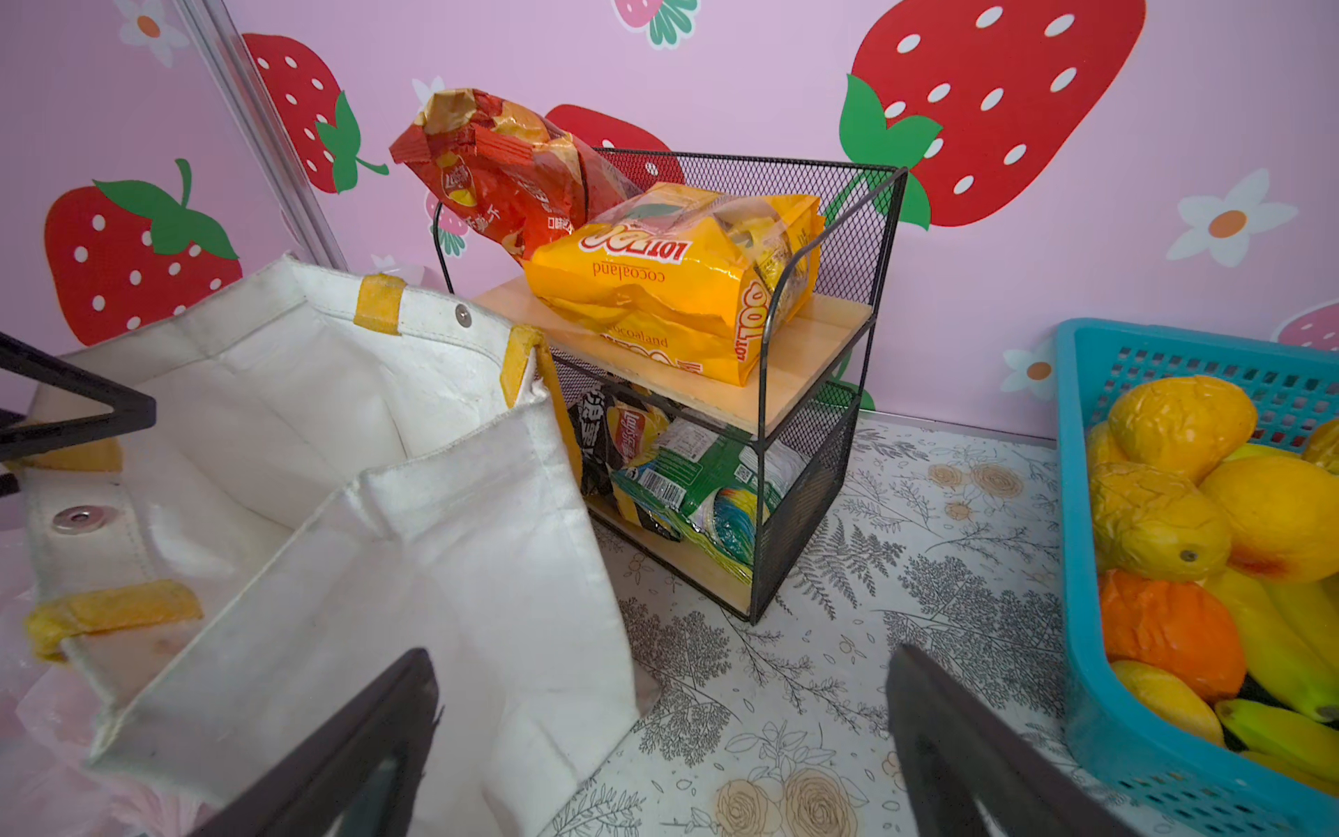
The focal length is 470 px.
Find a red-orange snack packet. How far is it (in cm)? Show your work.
Location: (523, 181)
Opposite edges: (469, 225), (553, 124)
Apparent span = √((553 − 469)² + (225 − 124)²) = 131 px
True span ≈ 9.2 cm
Distance = focal length × true span ÷ apparent span = 470 × 9.2 ÷ 131 = 33.0 cm
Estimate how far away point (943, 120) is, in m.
0.373
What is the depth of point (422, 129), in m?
0.297
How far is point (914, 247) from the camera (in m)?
0.429
